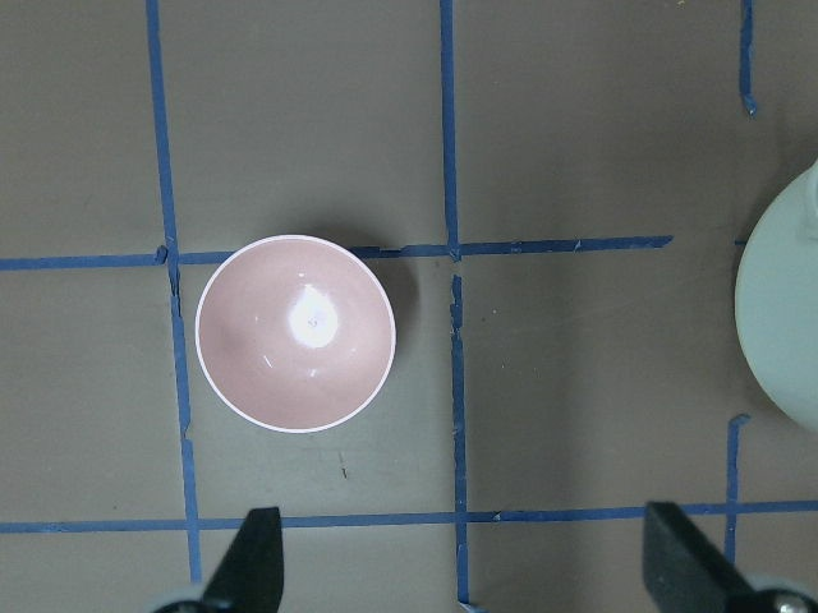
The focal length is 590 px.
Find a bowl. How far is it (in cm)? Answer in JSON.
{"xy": [294, 316], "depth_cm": 50.1}
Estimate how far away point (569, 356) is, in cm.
50.9
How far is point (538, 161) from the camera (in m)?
0.49
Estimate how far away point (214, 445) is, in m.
0.52
